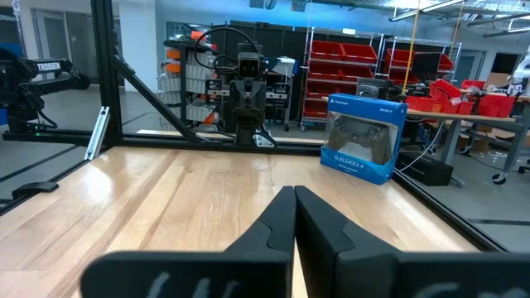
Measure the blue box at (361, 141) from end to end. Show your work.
True size ≈ 17.6 cm
Endpoints: (356, 175), (368, 99)
Size in pixels = √((368 - 356)² + (175 - 99)²) = 77 px
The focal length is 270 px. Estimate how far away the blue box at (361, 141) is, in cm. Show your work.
Distance from the camera = focal length · true size / size in pixels = 270 · 17.6 / 77 = 61.7 cm
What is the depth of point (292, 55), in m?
3.53
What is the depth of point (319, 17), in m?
4.37
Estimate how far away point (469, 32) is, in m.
4.25
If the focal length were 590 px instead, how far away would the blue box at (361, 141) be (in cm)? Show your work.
Distance from the camera = focal length · true size / size in pixels = 590 · 17.6 / 77 = 134.9 cm
